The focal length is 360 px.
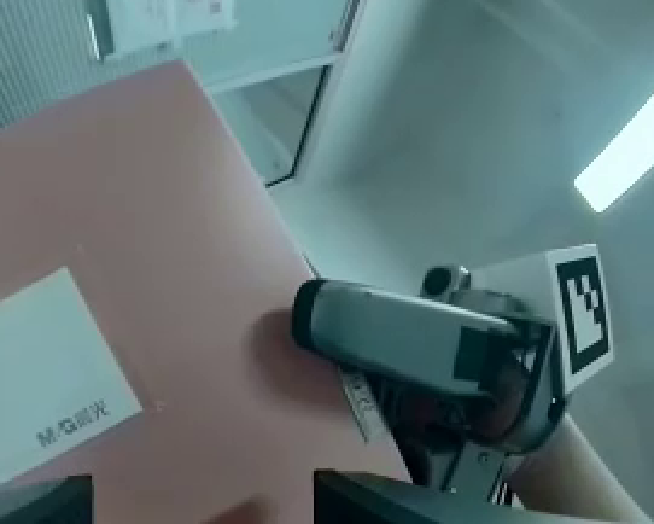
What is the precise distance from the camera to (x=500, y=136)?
7.558ft

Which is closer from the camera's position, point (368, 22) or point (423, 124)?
point (368, 22)

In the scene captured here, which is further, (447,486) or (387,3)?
(387,3)

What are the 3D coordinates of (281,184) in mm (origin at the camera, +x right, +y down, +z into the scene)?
(-300, -534, 2505)

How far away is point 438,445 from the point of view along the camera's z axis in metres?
0.16

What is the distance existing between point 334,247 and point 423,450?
96.83 inches

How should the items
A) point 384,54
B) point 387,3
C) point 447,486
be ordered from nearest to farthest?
point 447,486, point 387,3, point 384,54

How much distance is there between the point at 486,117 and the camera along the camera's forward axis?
2.29 m

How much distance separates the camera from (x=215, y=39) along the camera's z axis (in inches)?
49.38

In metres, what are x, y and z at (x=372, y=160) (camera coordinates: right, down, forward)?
(0.393, -0.830, 3.082)

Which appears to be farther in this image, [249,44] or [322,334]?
[249,44]

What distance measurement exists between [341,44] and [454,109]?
3.269 ft

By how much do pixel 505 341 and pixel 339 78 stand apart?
207.8cm

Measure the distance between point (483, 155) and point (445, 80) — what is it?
53.7cm

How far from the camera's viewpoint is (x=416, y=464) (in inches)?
6.20

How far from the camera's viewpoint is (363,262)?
263.7 cm

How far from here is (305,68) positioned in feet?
5.62

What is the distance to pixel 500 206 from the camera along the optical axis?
2.58m

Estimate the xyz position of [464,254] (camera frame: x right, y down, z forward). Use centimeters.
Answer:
(109.2, -6.5, 299.0)

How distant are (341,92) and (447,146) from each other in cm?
93.9

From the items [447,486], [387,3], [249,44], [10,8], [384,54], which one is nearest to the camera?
[447,486]

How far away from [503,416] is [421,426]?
1.49 inches

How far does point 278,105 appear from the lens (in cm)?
203.3
